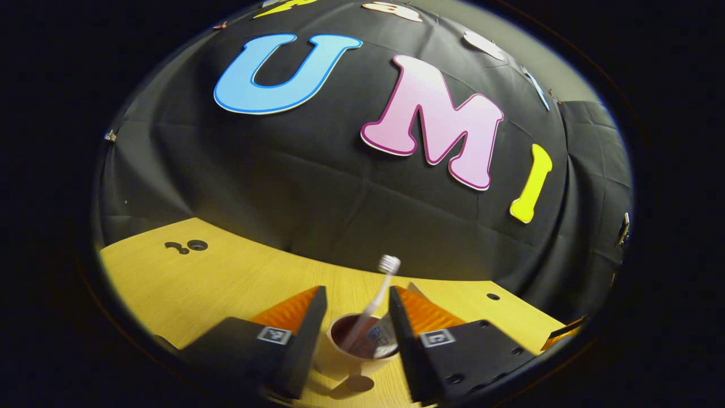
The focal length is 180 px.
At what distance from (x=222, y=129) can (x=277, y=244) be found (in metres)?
0.352

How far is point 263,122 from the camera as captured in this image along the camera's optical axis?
0.293m

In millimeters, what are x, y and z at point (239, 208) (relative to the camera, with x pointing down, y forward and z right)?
(2, 369, -296)

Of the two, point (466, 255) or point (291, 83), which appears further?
point (466, 255)

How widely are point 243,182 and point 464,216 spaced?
0.539 metres

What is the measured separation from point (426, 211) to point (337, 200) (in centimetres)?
20.4

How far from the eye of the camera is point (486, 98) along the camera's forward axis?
12.65 inches

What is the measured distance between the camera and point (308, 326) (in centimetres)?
8.2

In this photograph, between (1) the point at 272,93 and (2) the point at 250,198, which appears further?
(2) the point at 250,198

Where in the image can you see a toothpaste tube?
(380, 335)

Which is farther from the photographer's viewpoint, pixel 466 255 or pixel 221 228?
pixel 466 255

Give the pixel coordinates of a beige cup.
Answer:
(362, 354)

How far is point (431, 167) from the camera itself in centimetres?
36.1

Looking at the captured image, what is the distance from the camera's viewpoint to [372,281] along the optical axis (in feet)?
1.367

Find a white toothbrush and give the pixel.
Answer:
[379, 294]

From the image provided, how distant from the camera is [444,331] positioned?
0.061m

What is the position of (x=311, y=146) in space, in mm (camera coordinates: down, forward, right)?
(-137, 327, -98)

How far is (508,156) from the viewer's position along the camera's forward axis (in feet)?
1.207

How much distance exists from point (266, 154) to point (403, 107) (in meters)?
0.303

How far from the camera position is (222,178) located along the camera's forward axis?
0.330 m
